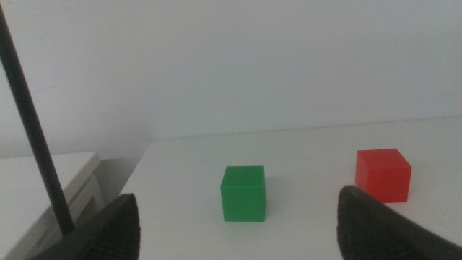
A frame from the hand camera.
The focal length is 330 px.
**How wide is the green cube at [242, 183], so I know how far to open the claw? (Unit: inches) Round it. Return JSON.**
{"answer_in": 2}

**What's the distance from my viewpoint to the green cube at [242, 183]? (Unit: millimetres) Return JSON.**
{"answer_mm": 389}

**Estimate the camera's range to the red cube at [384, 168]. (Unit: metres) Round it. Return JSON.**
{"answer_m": 0.39}

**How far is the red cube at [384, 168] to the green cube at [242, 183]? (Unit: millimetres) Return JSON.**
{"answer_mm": 171}

